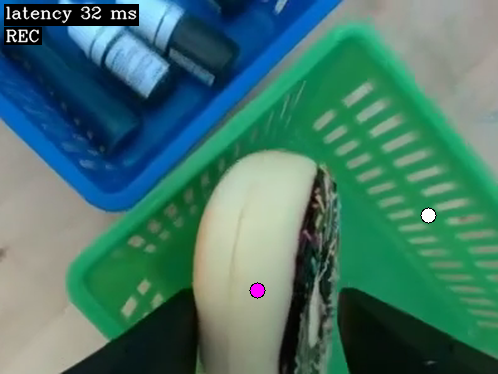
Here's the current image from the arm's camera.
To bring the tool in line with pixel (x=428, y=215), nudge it right.
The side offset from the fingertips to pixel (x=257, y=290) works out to 0.4 cm to the left.
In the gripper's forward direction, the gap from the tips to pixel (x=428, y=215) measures 4.6 cm.
